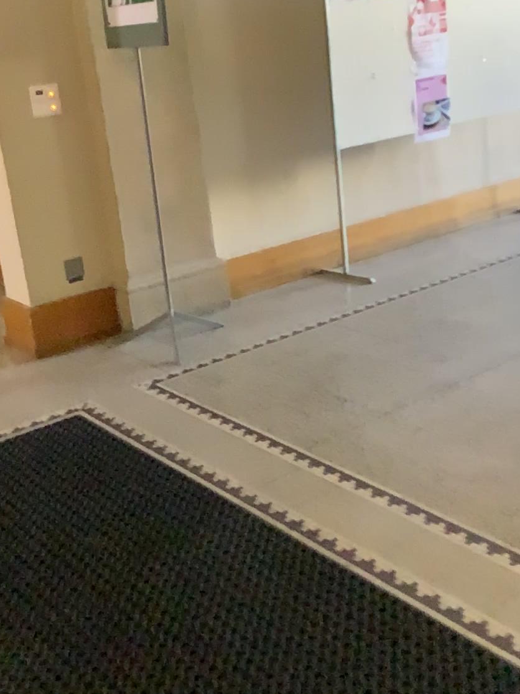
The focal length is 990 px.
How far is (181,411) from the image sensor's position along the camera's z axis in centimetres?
403

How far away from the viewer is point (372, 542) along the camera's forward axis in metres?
2.93

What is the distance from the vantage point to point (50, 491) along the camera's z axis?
3476 millimetres

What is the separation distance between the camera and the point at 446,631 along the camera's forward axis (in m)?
2.50

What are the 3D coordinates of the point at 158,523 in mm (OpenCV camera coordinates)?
(-322, 559, 3183)

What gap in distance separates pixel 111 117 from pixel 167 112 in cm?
32

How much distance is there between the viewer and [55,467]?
12.0 ft

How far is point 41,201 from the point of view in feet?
15.6

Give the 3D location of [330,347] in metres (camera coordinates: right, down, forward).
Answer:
(0.32, 0.00, 4.54)

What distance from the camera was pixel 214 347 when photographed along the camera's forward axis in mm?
4701

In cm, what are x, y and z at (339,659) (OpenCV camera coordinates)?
(20, 76, 245)

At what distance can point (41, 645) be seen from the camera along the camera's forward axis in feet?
8.64

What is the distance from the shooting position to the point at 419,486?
3.22 meters
